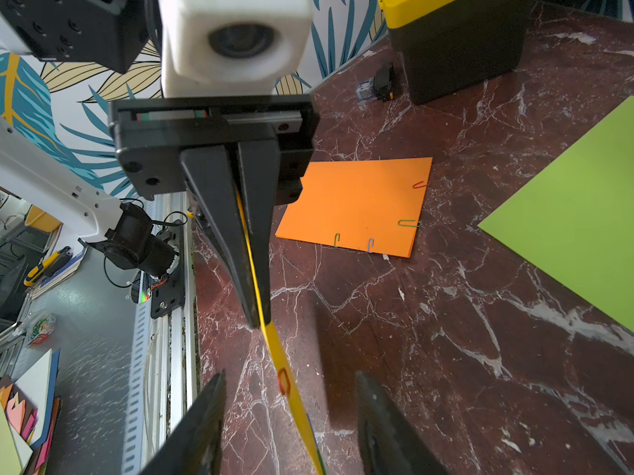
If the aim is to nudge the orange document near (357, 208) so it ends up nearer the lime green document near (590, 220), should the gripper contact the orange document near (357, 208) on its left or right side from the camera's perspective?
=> left
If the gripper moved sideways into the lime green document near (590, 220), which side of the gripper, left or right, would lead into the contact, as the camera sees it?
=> right
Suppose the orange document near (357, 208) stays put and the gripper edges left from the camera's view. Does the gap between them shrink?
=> no
